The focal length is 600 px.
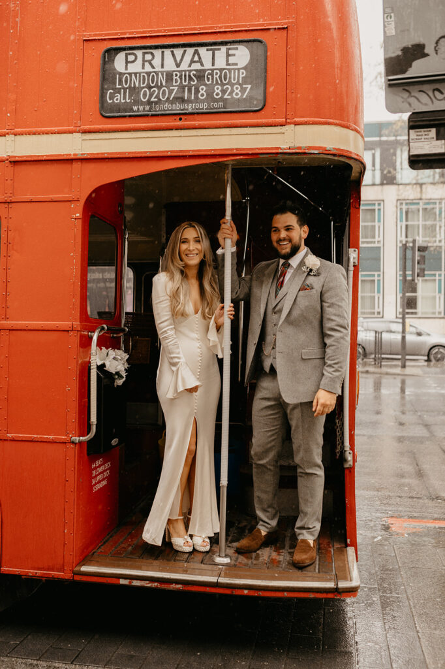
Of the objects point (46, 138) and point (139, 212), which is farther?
point (139, 212)

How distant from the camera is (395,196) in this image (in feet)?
96.3

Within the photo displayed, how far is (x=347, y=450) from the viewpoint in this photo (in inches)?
144

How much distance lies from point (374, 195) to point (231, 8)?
91.1 ft

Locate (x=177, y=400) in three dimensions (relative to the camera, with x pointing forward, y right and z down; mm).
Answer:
(3811, -286, 423)

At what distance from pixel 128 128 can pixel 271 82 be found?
33.0 inches

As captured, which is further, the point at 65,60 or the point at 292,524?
the point at 292,524

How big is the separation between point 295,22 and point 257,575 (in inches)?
120

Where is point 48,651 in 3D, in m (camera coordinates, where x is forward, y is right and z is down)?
(3.32, -0.97, 1.76)

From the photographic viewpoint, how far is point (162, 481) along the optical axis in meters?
3.83

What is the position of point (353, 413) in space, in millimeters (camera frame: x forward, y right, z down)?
(3867, 853, 514)

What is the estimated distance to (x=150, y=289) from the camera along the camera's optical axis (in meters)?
6.49

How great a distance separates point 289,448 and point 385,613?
5.05 ft

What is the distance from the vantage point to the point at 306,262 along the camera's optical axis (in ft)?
12.1

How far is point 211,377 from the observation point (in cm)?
391

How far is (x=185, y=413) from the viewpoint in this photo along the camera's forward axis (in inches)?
150

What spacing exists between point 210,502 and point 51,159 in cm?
236

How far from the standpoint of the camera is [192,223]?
390 cm

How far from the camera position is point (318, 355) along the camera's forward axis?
364 cm

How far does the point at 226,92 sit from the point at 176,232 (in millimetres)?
954

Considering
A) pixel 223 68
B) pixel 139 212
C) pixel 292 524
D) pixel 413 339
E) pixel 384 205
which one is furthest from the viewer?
pixel 384 205

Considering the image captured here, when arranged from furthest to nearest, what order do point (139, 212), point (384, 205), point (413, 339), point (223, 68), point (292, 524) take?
point (384, 205)
point (413, 339)
point (139, 212)
point (292, 524)
point (223, 68)

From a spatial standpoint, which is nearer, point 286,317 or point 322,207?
point 286,317
